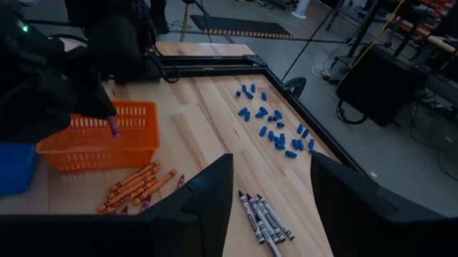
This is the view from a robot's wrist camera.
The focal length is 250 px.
**Seen through the back of a slide of this image, which side holds the orange basket located at (82, 145), left or right?**
right

**After mirroring the image left-to-right, is the orange basket located at (82, 145) on the left or right side?**
right

